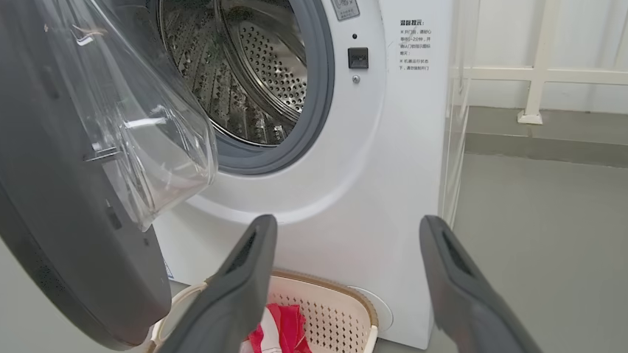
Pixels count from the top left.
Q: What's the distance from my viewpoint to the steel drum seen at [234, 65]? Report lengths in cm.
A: 90.8 centimetres
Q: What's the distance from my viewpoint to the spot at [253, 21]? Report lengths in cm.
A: 85.5 centimetres
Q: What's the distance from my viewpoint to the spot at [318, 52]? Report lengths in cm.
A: 42.2 centimetres
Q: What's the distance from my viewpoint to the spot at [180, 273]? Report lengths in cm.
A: 76.3 centimetres
